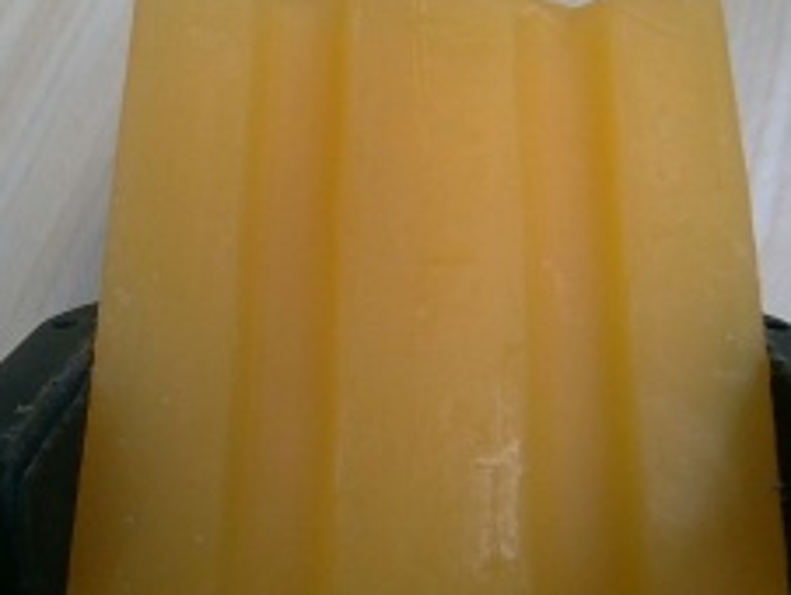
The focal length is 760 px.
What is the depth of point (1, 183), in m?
0.134
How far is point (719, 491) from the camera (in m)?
0.073
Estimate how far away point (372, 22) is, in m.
0.083
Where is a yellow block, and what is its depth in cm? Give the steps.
Location: (428, 516)
Opposite edges: (99, 346), (761, 346)
Apparent span = 761 - 99 = 662 px
Real span ≈ 6.7 cm
Distance = focal length × real span / apparent span = 760 × 6.7 / 662 = 7.7 cm
